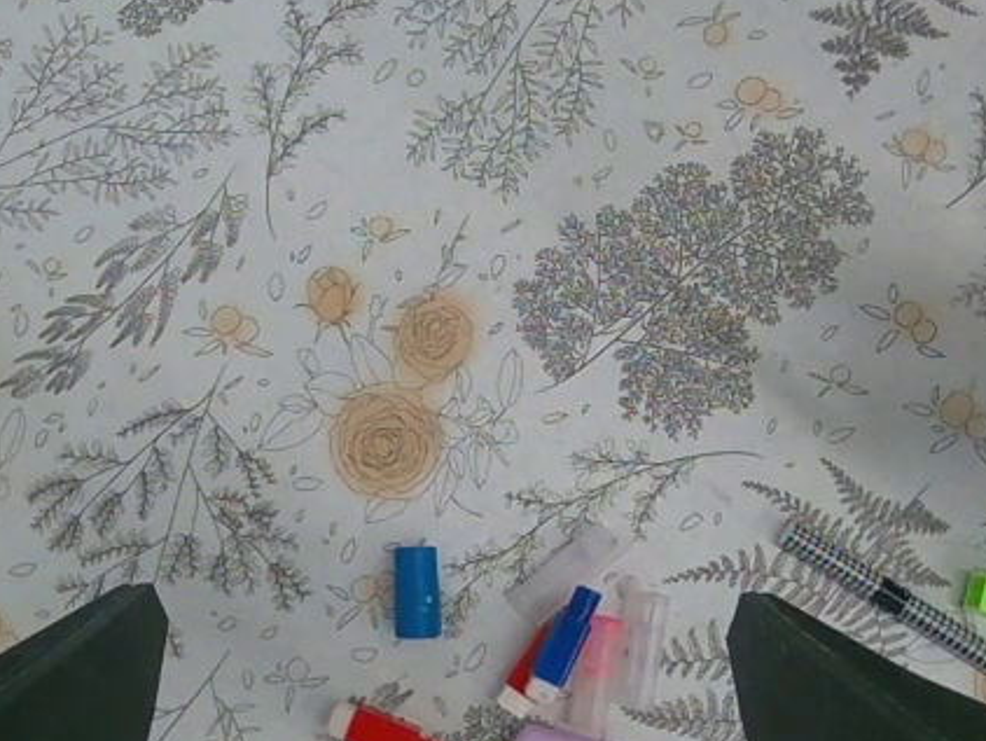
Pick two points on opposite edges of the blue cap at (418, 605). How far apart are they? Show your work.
Real size ≈ 3.0 cm
Opposite edges: (418, 548), (418, 639)
Apparent size = 639 - 548 = 91 px
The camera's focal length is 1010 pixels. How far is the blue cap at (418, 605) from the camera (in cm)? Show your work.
Depth = focal length · real size / apparent size = 1010 · 3.0 / 91 = 33.3 cm
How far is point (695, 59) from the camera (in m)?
0.35
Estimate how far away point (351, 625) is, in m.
0.35
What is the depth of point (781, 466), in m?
0.35
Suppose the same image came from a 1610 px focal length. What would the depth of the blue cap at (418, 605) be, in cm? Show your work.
Depth = focal length · real size / apparent size = 1610 · 3.0 / 91 = 53.1 cm
